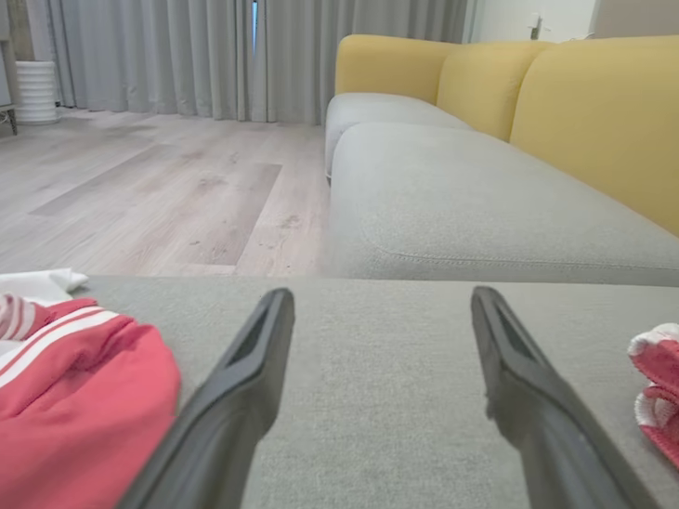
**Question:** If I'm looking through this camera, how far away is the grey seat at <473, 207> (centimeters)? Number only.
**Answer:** 69.7

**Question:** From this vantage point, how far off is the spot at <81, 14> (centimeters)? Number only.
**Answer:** 329.4

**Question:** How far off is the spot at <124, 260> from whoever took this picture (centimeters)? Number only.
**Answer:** 128.0

